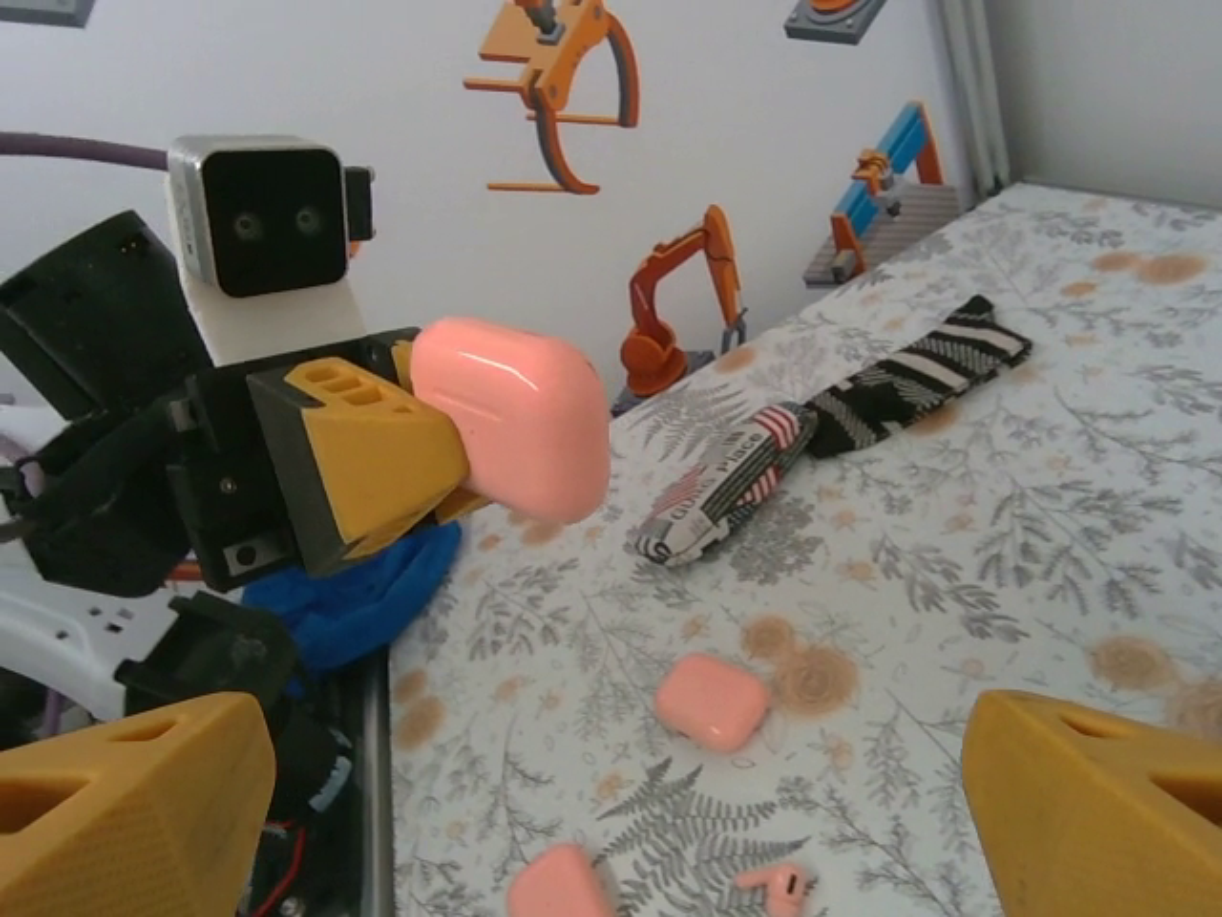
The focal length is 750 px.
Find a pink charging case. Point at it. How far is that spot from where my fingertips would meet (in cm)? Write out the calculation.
Where the fingertips would meet: at (617, 731), depth ≈ 9.4 cm
Pink charging case: at (524, 396), depth ≈ 16.1 cm
Forward = object depth − fingertip depth = 16.1 − 9.4 = 6.7 cm
Right of the fingertips ≈ -2.0 cm
Down from the fingertips ≈ -4.7 cm
Straight-line distance = √(forward² + right² + down²) = √(6.7² + (-2.0)² + (-4.7)²) = 8.4 cm
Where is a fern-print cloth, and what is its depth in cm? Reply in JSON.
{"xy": [1028, 543], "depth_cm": 40.4}
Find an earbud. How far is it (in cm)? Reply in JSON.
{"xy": [783, 879], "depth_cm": 31.3}
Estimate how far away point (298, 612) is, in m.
0.61
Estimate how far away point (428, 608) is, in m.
0.61
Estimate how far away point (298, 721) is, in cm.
45.8
